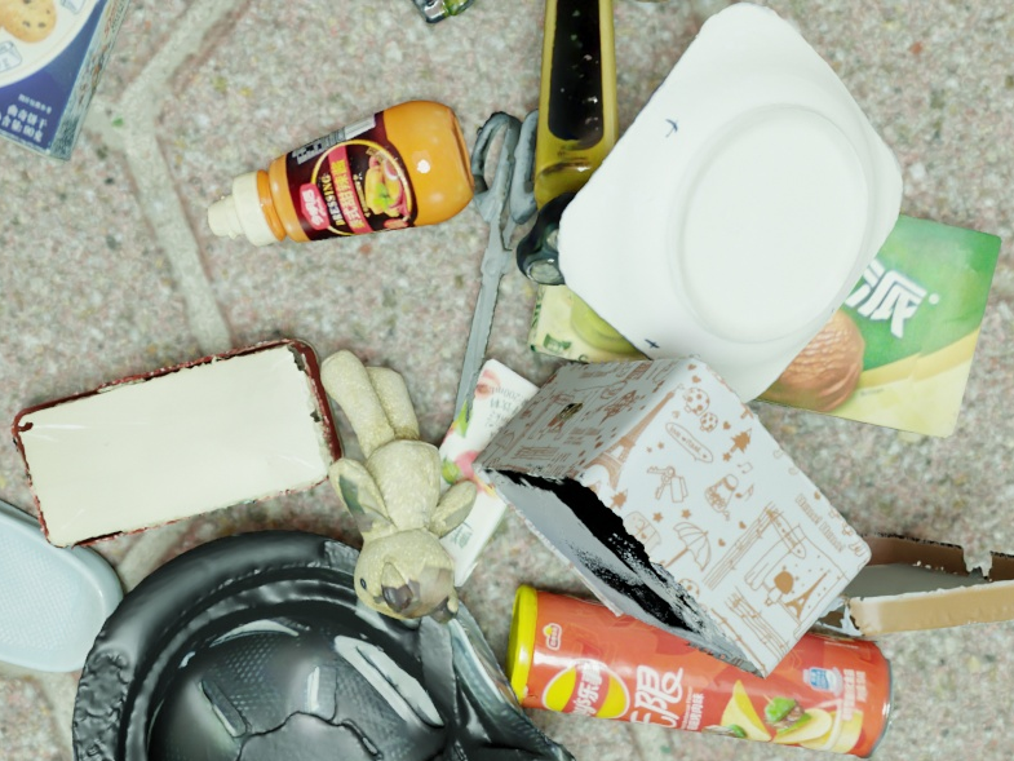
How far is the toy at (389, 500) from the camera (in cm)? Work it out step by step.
Opposite edges: (353, 353), (412, 620)
Actual size across the line of sight ≈ 14.4 cm
Size in pixels = √((412 - 353)² + (620 - 353)²) = 273 px
Focal length ≈ 1190 px
Depth = focal length × actual size / size in pixels = 1190 × 14.4 / 273 = 62.8 cm
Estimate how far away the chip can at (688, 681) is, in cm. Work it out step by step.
Opposite edges: (506, 642), (888, 706)
Actual size across the line of sight ≈ 22.5 cm
Size in pixels = √((888 - 506)² + (706 - 642)²) = 387 px
Depth = focal length × actual size / size in pixels = 1190 × 22.5 / 387 = 69.2 cm
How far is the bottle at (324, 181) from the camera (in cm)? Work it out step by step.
Opposite edges: (207, 208), (471, 171)
Actual size across the line of sight ≈ 14.8 cm
Size in pixels = √((471 - 207)² + (208 - 171)²) = 267 px
Depth = focal length × actual size / size in pixels = 1190 × 14.8 / 267 = 66.0 cm
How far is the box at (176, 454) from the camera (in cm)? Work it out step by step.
Opposite edges: (28, 480), (329, 404)
Actual size across the line of sight ≈ 17.4 cm
Size in pixels = √((329 - 28)² + (480 - 404)²) = 310 px
Depth = focal length × actual size / size in pixels = 1190 × 17.4 / 310 = 66.8 cm
